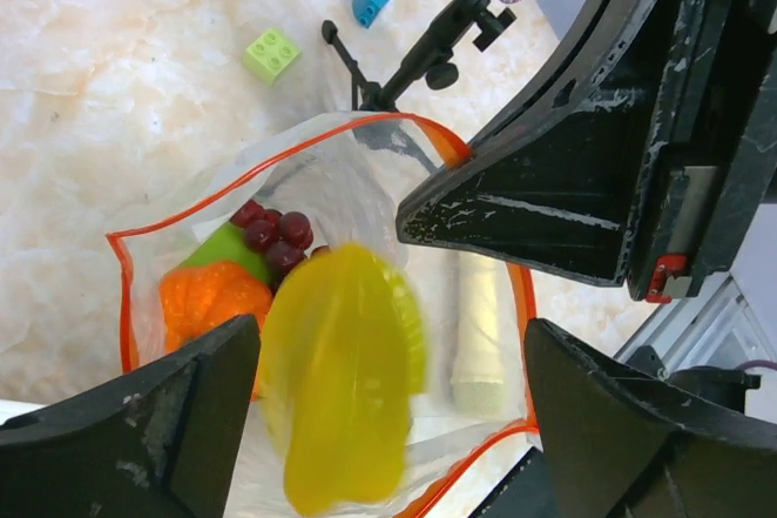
sideways alignment to the green block @ (274,53) (centimetres): 9.7 to the left
the green block @ (274,53) forward offset from the fingertips along the gripper's pointing direction (centimetres): 33.1
